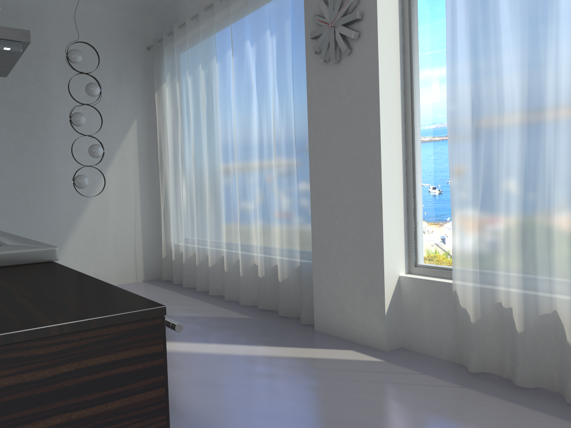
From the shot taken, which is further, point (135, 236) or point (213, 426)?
point (135, 236)

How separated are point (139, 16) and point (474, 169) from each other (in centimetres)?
527

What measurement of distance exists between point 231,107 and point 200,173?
92 cm

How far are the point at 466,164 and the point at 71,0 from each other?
5277 mm

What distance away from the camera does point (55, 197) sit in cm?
588

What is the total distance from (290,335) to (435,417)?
5.20ft

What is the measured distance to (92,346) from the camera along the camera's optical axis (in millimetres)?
973

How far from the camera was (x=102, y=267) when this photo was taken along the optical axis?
20.4 ft

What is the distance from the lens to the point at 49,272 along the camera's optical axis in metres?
1.63

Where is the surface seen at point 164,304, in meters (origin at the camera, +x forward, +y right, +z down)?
(5.06, -1.24, 0.93)

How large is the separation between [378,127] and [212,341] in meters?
1.97

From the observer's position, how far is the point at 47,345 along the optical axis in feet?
3.03

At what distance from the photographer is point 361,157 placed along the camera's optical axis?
3.43 metres

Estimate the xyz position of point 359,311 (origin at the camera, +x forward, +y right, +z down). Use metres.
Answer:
(3.52, 0.53, 0.69)

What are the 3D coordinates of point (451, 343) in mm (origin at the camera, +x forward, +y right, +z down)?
(3091, 1037, 807)

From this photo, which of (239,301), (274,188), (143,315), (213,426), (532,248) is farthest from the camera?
(239,301)

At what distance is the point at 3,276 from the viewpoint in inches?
62.2

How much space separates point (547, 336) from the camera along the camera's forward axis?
256 cm

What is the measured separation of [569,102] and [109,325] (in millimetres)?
2314

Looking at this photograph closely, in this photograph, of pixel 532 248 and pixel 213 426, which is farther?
pixel 532 248

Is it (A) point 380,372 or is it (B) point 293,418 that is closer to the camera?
(B) point 293,418

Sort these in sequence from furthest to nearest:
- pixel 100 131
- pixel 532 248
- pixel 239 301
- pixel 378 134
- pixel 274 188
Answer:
pixel 100 131 → pixel 239 301 → pixel 274 188 → pixel 378 134 → pixel 532 248

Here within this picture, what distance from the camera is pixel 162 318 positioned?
1.06 meters
